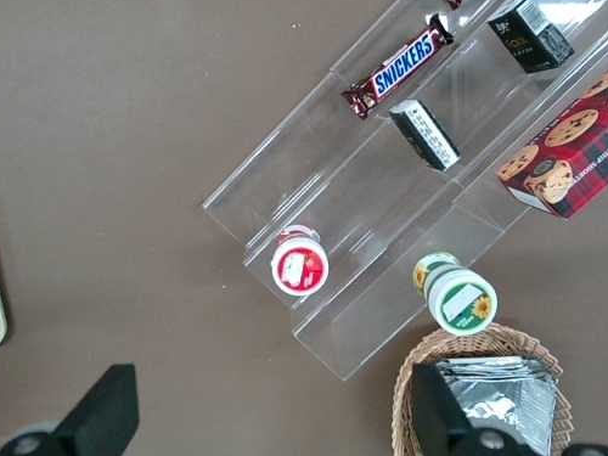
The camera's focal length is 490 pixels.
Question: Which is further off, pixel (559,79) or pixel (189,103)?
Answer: pixel (189,103)

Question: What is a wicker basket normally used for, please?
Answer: It is normally used for holding or carrying things.

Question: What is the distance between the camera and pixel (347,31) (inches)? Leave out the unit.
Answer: 22.2

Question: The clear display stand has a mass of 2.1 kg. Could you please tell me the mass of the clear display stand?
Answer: 2.1 kg

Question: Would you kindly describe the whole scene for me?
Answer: A transparent stepped stand sits on a plain brown surface, seen from above, with a Snickers bar, small dark boxes, a red plaid cookie box and two round containers with white lids on it or close to it. Below it is a round wicker basket with a shiny silver package inside. Dark gripper parts are visible along the bottom edge.

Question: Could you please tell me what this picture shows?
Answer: It shows a clear tiered display stand holding snacks, small boxes and white-capped containers, with a wicker basket beside it on a brown surface.

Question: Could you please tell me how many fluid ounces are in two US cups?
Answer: There are 16 US fluid ounces in two US cups.

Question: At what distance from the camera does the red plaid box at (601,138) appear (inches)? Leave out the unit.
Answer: 13.7

